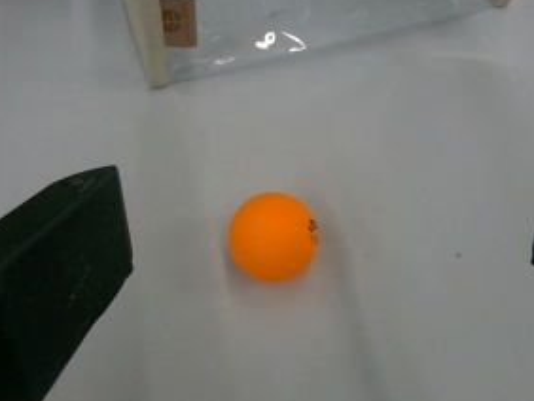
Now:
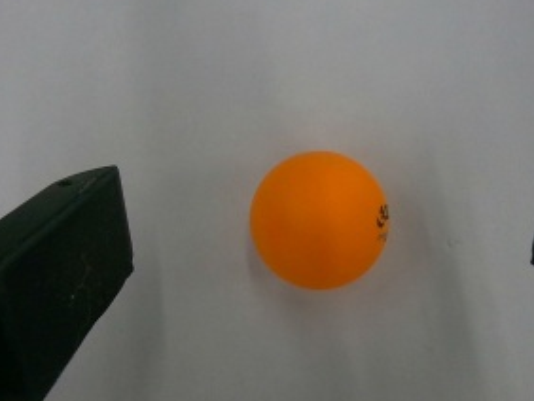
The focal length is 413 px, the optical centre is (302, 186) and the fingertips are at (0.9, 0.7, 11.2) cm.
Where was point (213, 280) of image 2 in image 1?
[199, 295]
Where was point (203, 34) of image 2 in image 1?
[187, 134]
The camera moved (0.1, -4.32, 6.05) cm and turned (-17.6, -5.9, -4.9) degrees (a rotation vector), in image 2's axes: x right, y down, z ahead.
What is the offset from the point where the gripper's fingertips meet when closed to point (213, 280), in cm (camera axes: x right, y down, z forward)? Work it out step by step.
In image 1: (199, 295)
Lens distortion: small
Without the rotation = (199, 295) rotated by (17.6, 5.9, 4.9) degrees = (243, 158)
Disparity in y = 158 − 280 = -122 px
Pixels from centre = 158 − 186 = -28 px
Depth = (focal length × move down − pixels from centre × move ahead) / disparity = (413 × (-4.32) − (-28) × 6.05) / (-122) = (-1784.16 − (-169.4)) / (-122) = -1614.76 / (-122) = 13.2 cm
Right of the camera = (x − centre x) × depth / focal length = (213 − 302) × 13.2 / 413 = -2.8 cm
Down from the camera = (y − centre y) × depth / focal length = (280 − 186) × 13.2 / 413 = 3.0 cm
Offset = (right, down, depth) − fingertips = (-2.8, 3.0, 13.2) − (0.9, 0.7, 11.2) = (-3.7, 2.3, 2.0) cm
Would closing now pinch that exact spot? no
